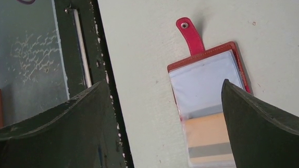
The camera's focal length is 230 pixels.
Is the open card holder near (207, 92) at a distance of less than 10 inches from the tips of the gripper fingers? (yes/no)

Yes

